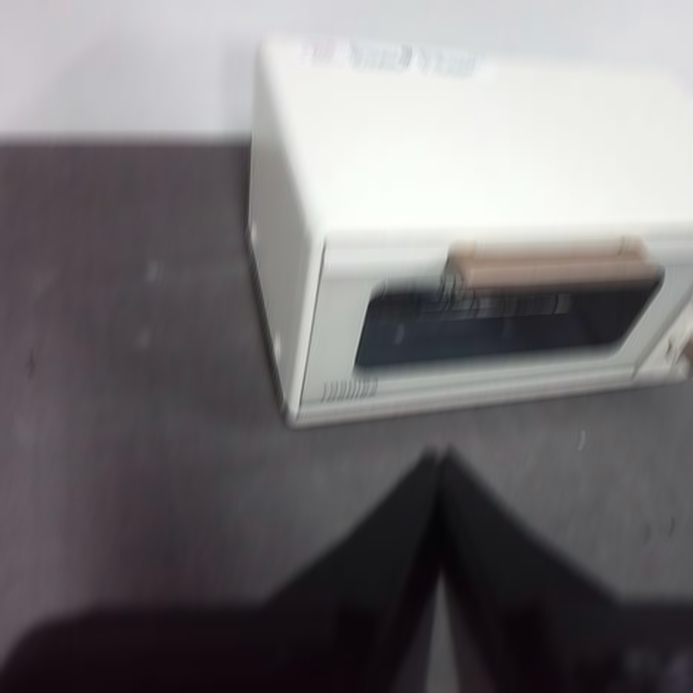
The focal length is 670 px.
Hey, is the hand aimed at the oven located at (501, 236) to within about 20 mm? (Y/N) N.
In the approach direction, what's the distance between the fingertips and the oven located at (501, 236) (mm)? 282
